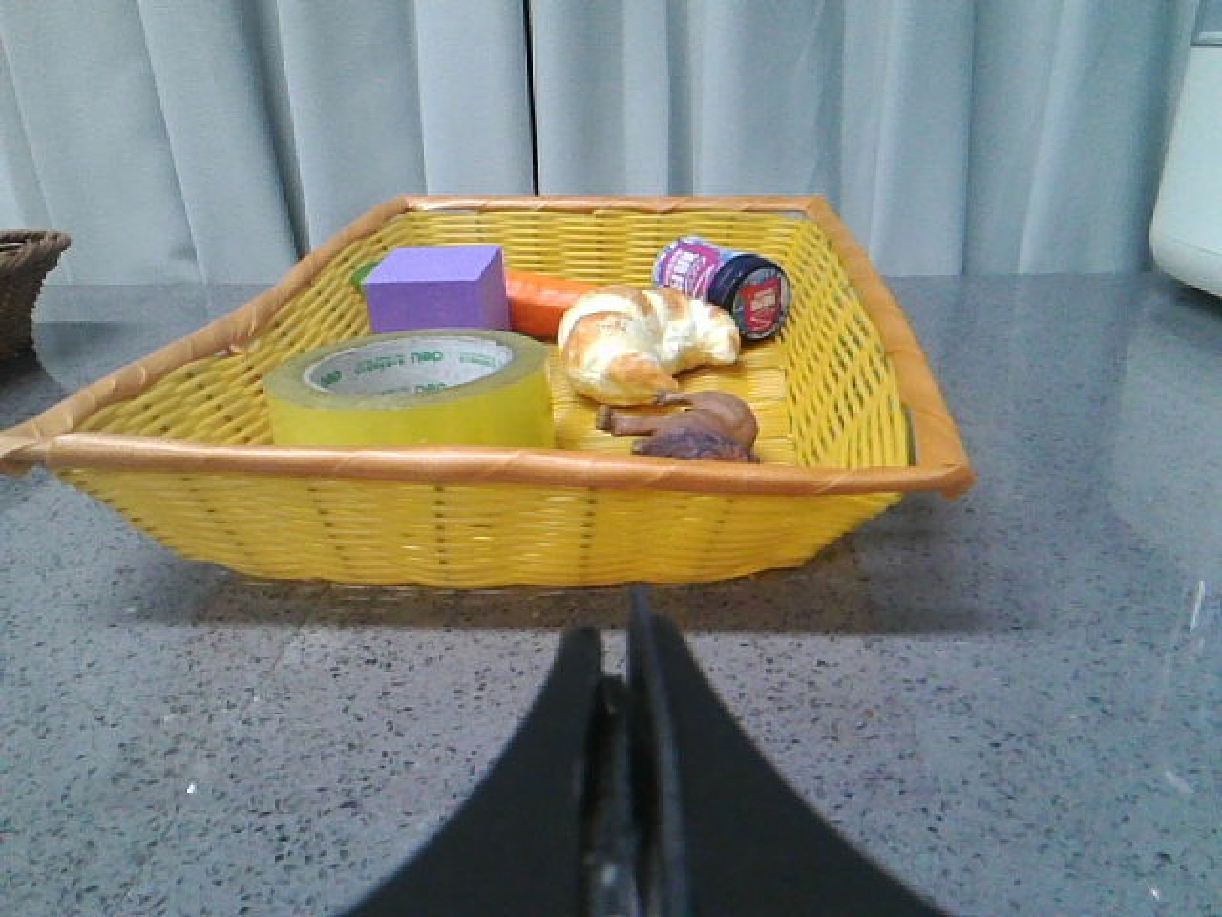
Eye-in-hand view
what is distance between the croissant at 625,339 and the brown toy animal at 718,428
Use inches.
around 4.4in
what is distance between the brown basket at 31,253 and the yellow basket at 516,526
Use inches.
around 17.1in
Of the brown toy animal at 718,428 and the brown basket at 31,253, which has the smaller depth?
the brown toy animal
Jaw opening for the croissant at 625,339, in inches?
around 3.8in
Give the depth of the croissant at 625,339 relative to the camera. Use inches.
around 17.8in
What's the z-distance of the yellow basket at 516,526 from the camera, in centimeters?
around 28.9cm
